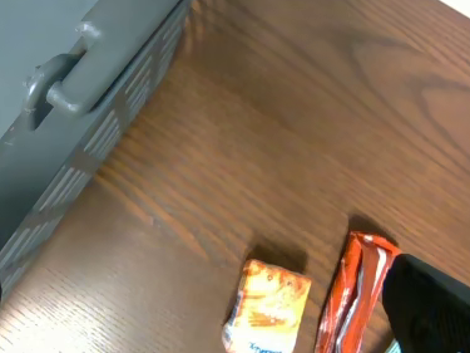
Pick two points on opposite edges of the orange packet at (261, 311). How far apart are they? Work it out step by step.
Actual size ~ 5.2 cm
Edge pixels: (236, 304), (299, 324)
Size in pixels = sqrt((299 - 236)**2 + (324 - 304)**2) = 66 px
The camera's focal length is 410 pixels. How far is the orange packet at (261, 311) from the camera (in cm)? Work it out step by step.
Distance = focal length * actual size / size in pixels = 410 * 5.2 / 66 = 32.3 cm
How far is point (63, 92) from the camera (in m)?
0.141
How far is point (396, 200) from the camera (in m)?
0.380
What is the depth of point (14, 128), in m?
0.146
